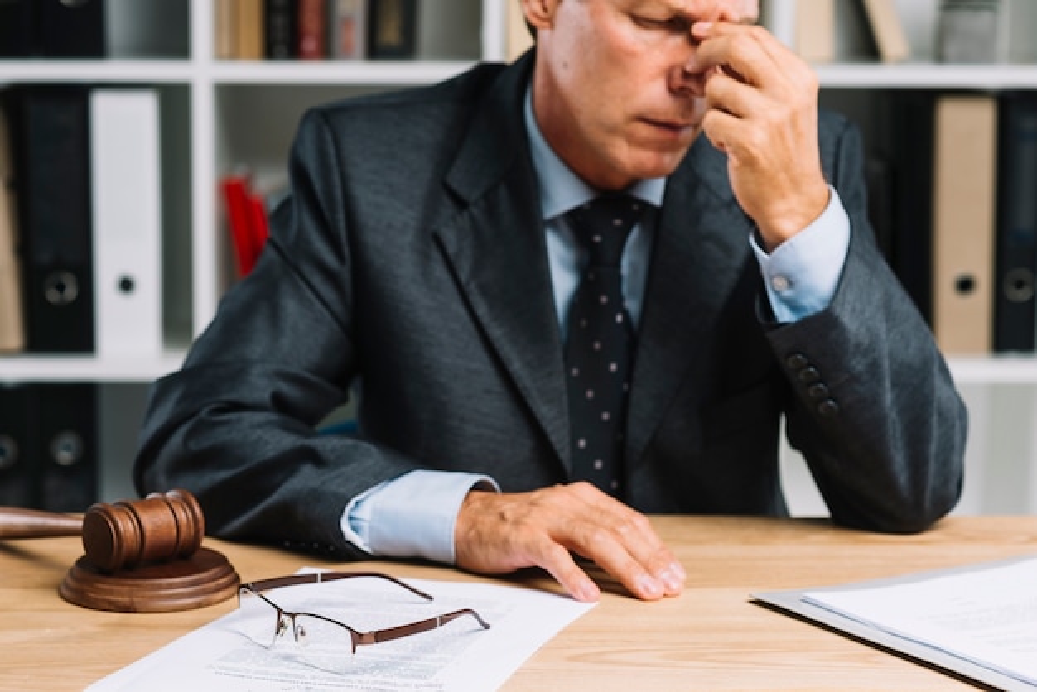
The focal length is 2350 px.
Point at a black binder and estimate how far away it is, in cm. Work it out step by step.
Pixel: (910, 189)
Edge pixels: (905, 90), (926, 320)
Apparent size = sqrt((926 - 905)^2 + (320 - 90)^2) = 231 px
True size: about 26.5 cm
Depth = focal length * true size / apparent size = 2350 * 26.5 / 231 = 269.6 cm
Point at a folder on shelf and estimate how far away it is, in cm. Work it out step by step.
Pixel: (126, 221)
Edge pixels: (123, 88), (130, 353)
Apparent size = sqrt((130 - 123)^2 + (353 - 88)^2) = 265 px
True size: about 29.5 cm
Depth = focal length * true size / apparent size = 2350 * 29.5 / 265 = 261.6 cm
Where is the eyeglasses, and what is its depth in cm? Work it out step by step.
Pixel: (320, 628)
Edge pixels: (237, 618), (489, 624)
Apparent size = sqrt((489 - 237)^2 + (624 - 618)^2) = 252 px
True size: about 16.6 cm
Depth = focal length * true size / apparent size = 2350 * 16.6 / 252 = 154.8 cm
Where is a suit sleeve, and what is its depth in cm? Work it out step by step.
Pixel: (274, 381)
Edge pixels: (244, 537), (320, 116)
Apparent size = sqrt((320 - 244)^2 + (537 - 116)^2) = 428 px
True size: about 35.6 cm
Depth = focal length * true size / apparent size = 2350 * 35.6 / 428 = 195.5 cm
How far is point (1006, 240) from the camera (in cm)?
263.5
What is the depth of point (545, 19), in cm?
211.5
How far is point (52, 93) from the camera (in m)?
2.608
